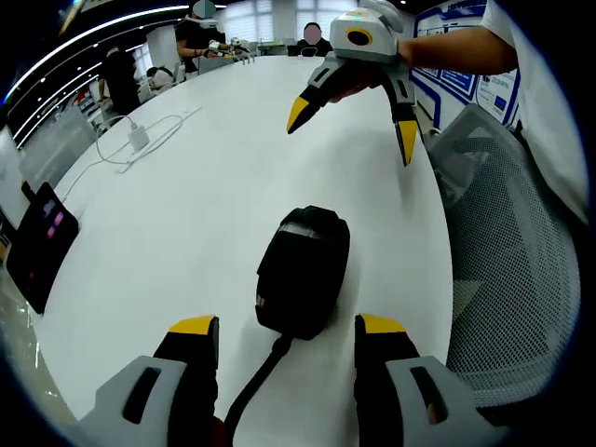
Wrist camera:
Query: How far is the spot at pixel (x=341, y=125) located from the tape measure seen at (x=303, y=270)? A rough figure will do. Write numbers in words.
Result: Thirty-six centimetres
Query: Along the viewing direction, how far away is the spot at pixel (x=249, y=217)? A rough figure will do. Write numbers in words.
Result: Twenty-two centimetres
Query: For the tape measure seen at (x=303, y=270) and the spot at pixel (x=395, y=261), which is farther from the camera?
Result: The spot at pixel (x=395, y=261)
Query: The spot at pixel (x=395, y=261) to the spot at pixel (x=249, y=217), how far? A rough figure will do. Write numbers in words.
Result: Seventeen centimetres
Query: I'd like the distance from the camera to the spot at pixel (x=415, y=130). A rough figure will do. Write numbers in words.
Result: Sixteen centimetres
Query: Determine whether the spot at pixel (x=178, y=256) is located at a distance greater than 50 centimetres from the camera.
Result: No
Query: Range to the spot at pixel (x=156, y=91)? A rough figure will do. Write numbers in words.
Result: One hundred ninety-eight centimetres
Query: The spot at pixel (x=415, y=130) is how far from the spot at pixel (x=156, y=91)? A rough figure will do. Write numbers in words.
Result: Three hundred fifty-two centimetres
